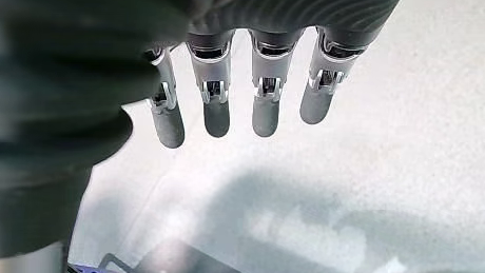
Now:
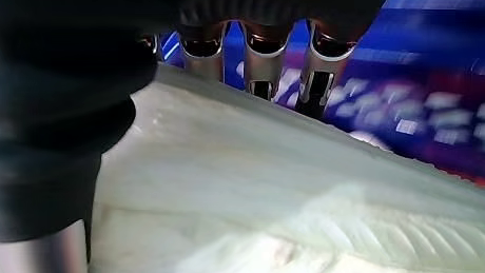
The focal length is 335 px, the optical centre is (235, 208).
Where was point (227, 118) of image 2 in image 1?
out of view
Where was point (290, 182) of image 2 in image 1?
out of view
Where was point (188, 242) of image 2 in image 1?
out of view
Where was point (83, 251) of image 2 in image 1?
on the gripper
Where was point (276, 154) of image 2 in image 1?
out of view
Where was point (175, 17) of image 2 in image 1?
on the gripper
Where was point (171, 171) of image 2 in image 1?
out of view
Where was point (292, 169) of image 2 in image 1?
out of view
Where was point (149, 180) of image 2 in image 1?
out of view
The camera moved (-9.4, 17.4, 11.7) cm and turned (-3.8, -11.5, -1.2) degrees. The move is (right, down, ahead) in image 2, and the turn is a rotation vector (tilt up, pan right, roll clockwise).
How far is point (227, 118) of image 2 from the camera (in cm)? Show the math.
In image 1: out of view, so can't triangulate
Depth ≈ 10.0 cm
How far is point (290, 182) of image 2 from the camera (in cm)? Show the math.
In image 1: out of view, so can't triangulate
Depth ≈ 10.4 cm
